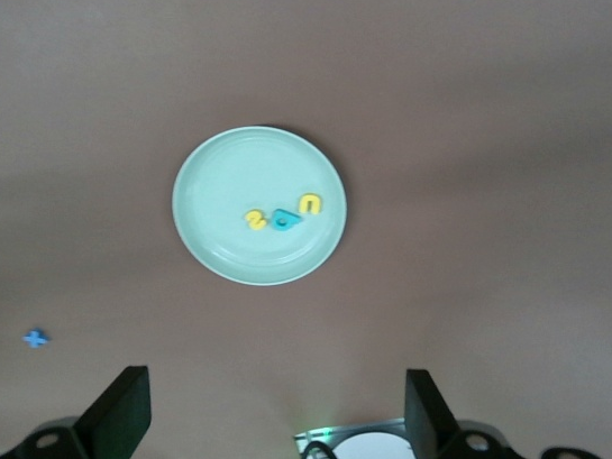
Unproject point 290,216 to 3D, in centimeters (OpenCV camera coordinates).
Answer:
(-1.9, -1.6, 52.4)

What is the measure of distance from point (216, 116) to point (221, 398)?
430 millimetres

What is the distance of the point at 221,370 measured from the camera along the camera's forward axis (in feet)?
2.115

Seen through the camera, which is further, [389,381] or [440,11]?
[389,381]

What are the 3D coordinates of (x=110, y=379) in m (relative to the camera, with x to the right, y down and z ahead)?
(-0.294, 0.227, 0.657)

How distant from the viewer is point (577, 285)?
568 mm

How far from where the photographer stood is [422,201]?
521 millimetres

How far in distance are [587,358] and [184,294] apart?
58.0cm

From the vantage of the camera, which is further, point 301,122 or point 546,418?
point 546,418

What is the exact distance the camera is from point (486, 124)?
47.9 cm

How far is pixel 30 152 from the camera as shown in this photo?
19.84 inches

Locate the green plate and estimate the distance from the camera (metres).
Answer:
[210, 242], 0.541 metres

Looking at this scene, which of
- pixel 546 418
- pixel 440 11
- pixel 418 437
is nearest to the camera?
pixel 418 437

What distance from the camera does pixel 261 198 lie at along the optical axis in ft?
1.704

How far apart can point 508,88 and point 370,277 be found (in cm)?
27.6

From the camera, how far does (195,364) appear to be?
64.0 cm

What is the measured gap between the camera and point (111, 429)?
0.402ft

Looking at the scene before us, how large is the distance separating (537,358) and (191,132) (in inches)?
22.29
